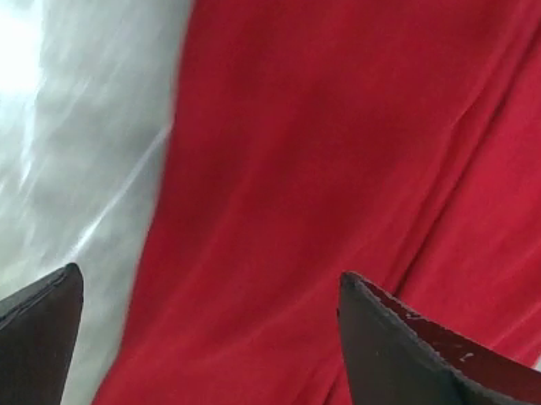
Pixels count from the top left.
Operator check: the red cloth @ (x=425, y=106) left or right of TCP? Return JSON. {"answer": "right"}
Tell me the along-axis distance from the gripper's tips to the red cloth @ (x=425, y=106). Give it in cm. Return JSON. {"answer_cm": 8.5}
